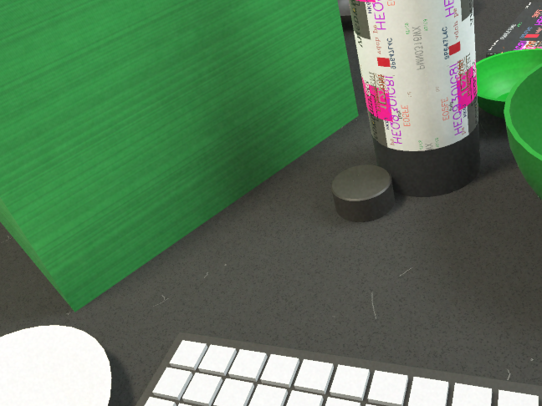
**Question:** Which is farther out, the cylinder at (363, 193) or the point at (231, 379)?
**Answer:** cylinder at (363, 193)

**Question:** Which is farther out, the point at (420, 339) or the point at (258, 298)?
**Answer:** point at (258, 298)

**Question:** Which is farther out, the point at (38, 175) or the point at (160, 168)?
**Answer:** point at (160, 168)

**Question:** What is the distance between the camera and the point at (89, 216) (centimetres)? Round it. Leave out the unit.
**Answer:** 38

